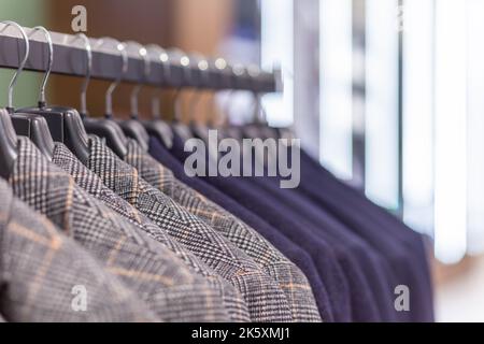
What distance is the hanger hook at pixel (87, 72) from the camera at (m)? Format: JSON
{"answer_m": 1.81}
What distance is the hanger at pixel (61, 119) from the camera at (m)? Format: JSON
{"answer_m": 1.60}
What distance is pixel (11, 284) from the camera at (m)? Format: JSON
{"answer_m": 1.24}
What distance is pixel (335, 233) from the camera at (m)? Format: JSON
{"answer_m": 1.86}
